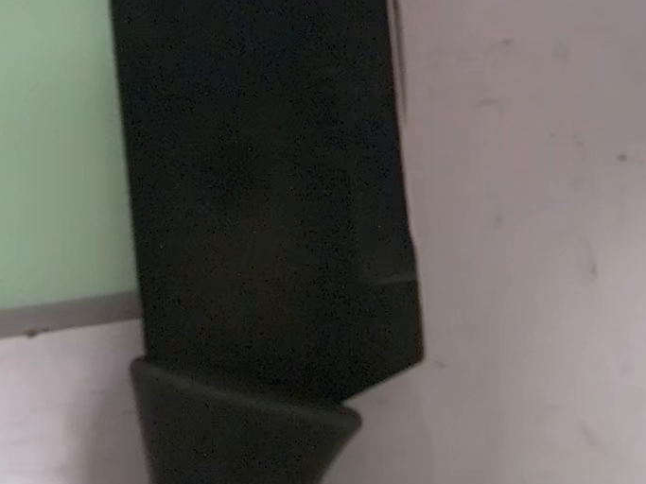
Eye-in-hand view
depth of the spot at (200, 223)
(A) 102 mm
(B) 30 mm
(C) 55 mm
A

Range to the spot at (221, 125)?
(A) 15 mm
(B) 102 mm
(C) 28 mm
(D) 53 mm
B

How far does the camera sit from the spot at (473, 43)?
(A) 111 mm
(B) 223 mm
A

